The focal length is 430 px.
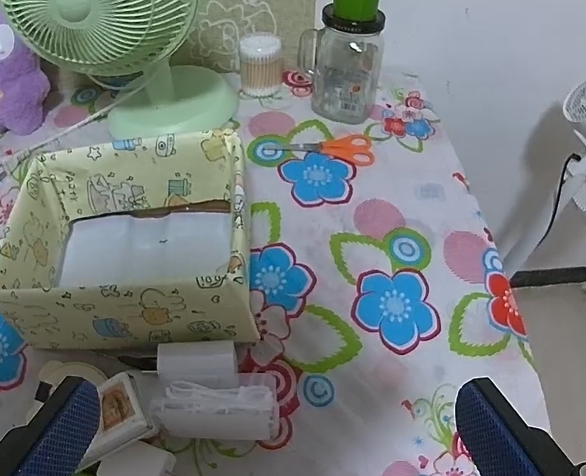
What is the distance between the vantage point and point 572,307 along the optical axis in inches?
46.77

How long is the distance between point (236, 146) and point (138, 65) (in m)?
0.160

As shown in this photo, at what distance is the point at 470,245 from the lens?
16.44 inches

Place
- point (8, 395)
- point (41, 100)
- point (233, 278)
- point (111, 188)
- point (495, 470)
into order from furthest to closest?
point (41, 100), point (111, 188), point (8, 395), point (233, 278), point (495, 470)

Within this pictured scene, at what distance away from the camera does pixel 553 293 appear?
1220mm

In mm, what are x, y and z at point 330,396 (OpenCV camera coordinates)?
(30, 122, 320)

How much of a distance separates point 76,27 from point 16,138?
282 mm

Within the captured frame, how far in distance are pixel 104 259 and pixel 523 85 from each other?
0.708 meters

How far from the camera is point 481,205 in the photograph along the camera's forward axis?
89.0cm

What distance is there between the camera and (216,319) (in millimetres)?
296

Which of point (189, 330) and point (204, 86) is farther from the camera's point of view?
point (204, 86)

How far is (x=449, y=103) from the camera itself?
684 mm

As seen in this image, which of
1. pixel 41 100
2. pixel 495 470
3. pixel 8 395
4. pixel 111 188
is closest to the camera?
pixel 495 470

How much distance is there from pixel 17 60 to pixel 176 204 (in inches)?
12.95

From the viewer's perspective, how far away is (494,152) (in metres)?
0.774

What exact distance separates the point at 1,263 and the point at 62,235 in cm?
10.8

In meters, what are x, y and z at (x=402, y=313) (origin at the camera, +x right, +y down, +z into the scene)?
(0.096, 0.066, 0.367)

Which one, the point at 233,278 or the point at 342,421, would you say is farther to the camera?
the point at 342,421

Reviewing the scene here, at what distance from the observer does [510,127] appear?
28.55 inches

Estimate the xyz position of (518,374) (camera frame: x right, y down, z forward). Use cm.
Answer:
(20.0, 11.7, 33.1)

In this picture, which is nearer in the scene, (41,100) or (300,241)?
(300,241)

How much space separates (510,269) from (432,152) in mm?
496

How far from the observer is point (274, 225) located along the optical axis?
1.389ft
